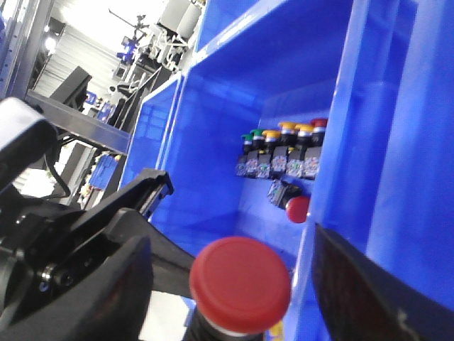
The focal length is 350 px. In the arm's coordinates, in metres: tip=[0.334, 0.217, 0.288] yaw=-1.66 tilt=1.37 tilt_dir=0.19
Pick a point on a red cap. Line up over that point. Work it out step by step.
Red cap: pixel (238, 278)
Where the gripper would land: (280, 278)
Error right in the picture: about -0.010 m
Error up in the picture: about 0.001 m
Picture right, in the arm's axes = (cos(yaw), sin(yaw)) = (cos(-1.66), sin(-1.66)) = (-0.089, -0.996)
Picture up, in the arm's axes = (-sin(yaw), cos(yaw)) = (0.996, -0.089)
Move = error right * picture right + error up * picture up = -0.010 * (-0.089, -0.996) + 0.001 * (0.996, -0.089) = (0.002, 0.010) m
Target = tip + move = (0.334, 0.217) + (0.002, 0.010) = (0.336, 0.227) m
Distance to move = sqrt(0.002^2 + 0.010^2) = 0.010 m
Already lined up (within 0.02 m)? 0.010 < 0.02, so yes
